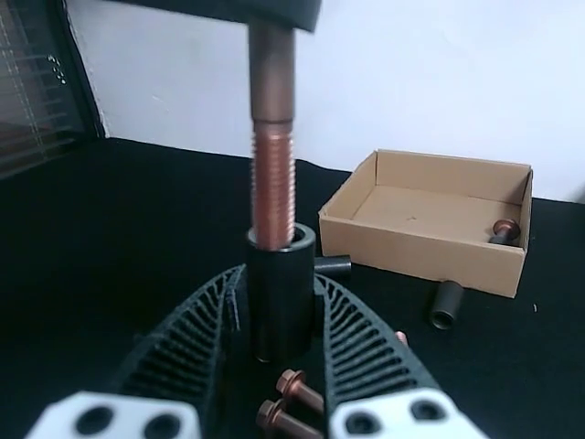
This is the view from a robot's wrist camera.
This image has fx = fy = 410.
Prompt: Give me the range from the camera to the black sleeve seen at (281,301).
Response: 10.9 centimeters.

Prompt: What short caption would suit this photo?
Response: Copper threads meet a black sleeve

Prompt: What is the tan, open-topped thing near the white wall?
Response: It is a shallow open box that looks like cardboard.

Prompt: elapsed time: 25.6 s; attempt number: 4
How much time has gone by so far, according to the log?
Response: The log gives an elapsed time of 25.6 seconds.

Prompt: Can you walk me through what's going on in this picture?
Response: A gripper with dark ribbed fingers is holding a black cylinder upright, and a copper-coloured threaded part points down into its open top. More copper-coloured bolts and black tubes lie around on a dark surface. Behind them are an open tan box and a white wall.

